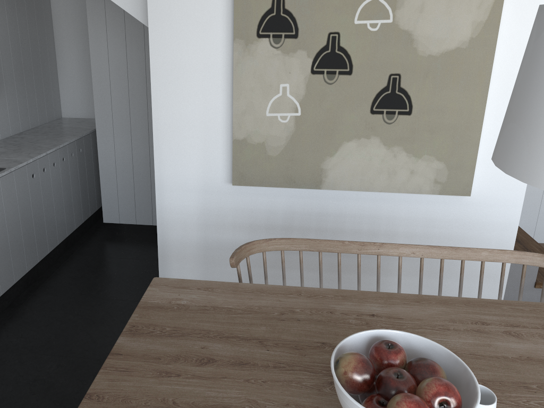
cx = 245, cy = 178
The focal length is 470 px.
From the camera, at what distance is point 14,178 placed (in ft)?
10.2

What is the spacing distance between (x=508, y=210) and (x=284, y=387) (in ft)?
6.44

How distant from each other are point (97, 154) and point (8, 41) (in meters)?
1.20

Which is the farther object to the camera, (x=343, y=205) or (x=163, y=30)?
(x=343, y=205)

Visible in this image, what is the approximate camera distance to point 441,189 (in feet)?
8.34

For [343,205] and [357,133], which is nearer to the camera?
[357,133]

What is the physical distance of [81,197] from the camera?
13.6 feet

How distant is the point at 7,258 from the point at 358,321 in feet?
8.16

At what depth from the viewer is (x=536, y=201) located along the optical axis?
3.77 meters

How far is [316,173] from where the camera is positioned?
8.49 ft

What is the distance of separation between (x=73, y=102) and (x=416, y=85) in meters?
3.61

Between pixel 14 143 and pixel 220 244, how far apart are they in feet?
6.70

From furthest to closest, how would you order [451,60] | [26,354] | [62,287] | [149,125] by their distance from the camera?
[149,125]
[62,287]
[26,354]
[451,60]

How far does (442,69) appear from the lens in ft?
7.74

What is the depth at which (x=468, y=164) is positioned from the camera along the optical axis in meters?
2.48

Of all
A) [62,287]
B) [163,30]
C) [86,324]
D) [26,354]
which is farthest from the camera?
[62,287]

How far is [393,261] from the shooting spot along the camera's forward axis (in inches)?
108

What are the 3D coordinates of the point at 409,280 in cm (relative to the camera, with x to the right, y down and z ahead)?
(98, 60, 278)

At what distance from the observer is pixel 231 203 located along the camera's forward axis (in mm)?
2753

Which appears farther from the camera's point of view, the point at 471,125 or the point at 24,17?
the point at 24,17

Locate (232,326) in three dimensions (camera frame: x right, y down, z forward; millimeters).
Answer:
(-38, 462, 1464)

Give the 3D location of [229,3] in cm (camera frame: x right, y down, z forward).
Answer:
(-8, -90, 243)

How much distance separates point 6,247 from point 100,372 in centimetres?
215
